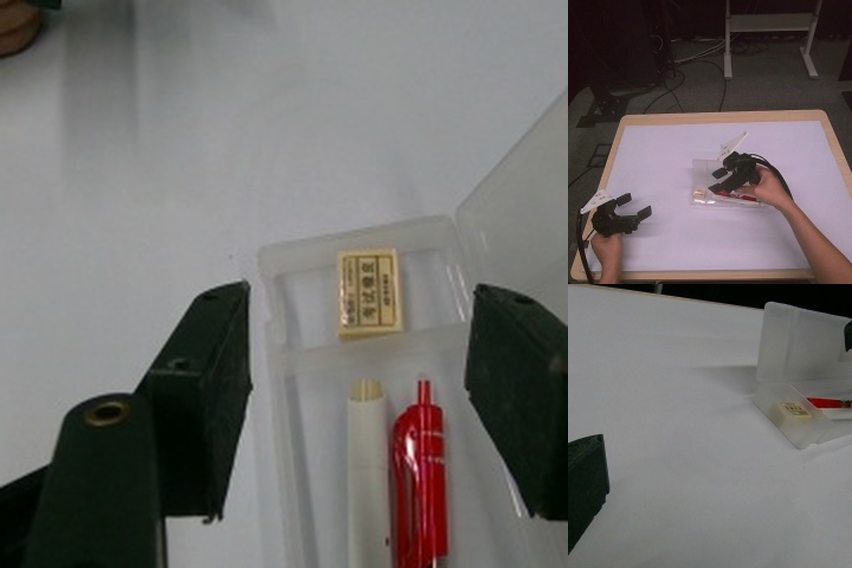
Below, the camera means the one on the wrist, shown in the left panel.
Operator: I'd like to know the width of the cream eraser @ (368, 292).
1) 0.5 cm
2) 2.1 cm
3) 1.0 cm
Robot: 2)
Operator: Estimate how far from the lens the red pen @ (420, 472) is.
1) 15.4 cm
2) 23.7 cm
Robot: 1)
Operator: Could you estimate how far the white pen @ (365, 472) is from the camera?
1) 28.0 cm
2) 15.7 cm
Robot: 2)
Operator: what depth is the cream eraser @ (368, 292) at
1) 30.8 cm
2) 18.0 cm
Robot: 2)
